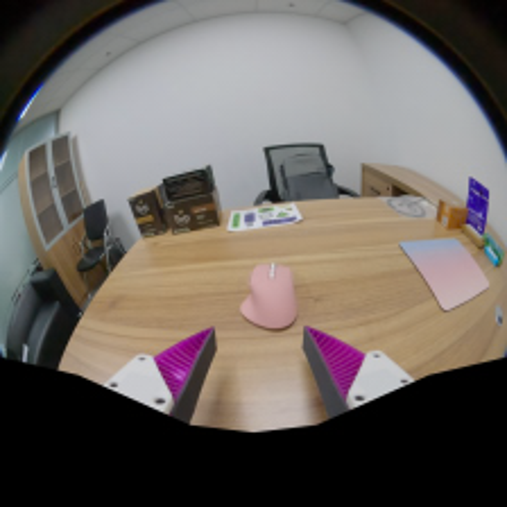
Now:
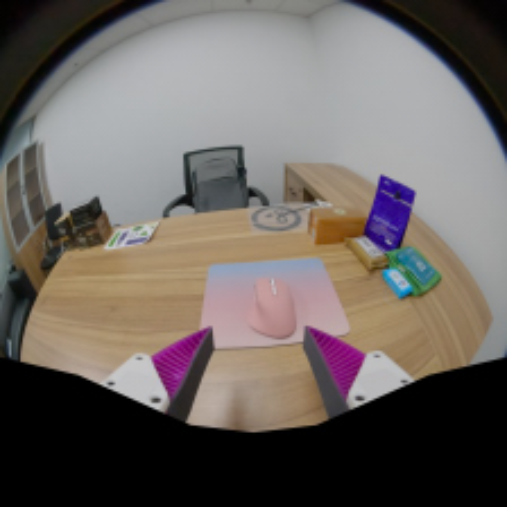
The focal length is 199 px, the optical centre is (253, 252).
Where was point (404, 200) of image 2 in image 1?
[484, 196]
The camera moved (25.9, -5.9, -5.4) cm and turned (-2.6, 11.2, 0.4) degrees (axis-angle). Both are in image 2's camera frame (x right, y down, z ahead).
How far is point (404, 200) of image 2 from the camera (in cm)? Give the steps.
Same point in image 1: (484, 196)
Lens distortion: too large to triangulate
Depth ≈ 39.3 cm
